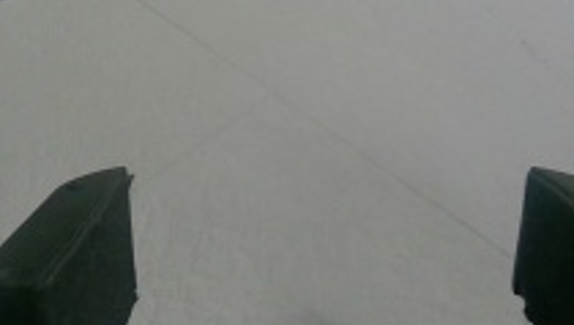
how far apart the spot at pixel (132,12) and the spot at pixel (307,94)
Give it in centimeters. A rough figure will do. 7 cm
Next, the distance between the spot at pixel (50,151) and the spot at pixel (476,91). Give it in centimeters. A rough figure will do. 14 cm
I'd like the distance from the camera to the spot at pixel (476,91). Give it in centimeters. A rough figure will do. 20 cm
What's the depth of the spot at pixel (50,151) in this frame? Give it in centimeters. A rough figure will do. 17 cm
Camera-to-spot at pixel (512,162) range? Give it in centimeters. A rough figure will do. 18 cm
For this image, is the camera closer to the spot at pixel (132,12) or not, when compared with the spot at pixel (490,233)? nope
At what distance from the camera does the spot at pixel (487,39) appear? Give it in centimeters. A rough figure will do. 22 cm
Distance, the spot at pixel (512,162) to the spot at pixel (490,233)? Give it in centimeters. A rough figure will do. 3 cm
